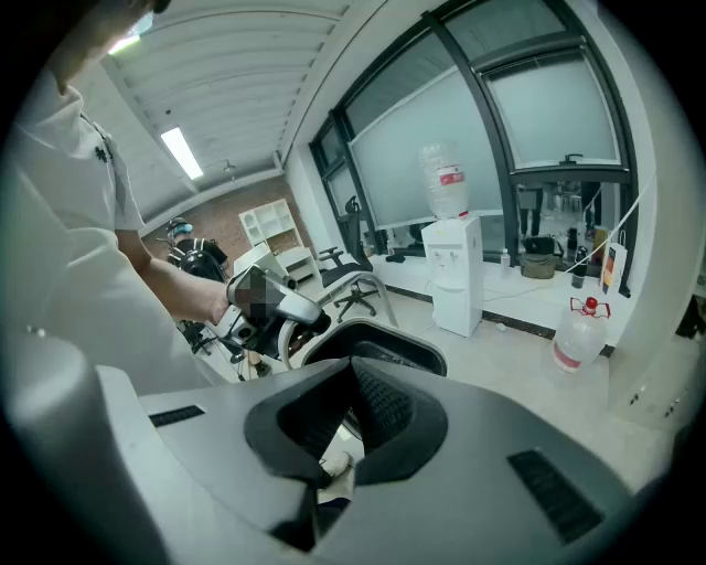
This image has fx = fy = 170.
What depth would a depth sensor at the camera report for pixel (280,142)? Roughly is fine.
=> 2.5 metres
Which is closest to the camera between pixel (302,167) and pixel (298,306)?
=> Pixel (298,306)
Between pixel (385,257) and pixel (225,227), which is nearer the lens?
=> Pixel (385,257)
Tell which is farther away: pixel (373,173) or pixel (367,210).
=> Pixel (367,210)
Q: distance between pixel (373,173) and pixel (298,306)? Roughly is fine.
=> 2.2 metres
How far is pixel (302,167) to pixel (367,210)? Roughly is fine.
=> 1.5 metres
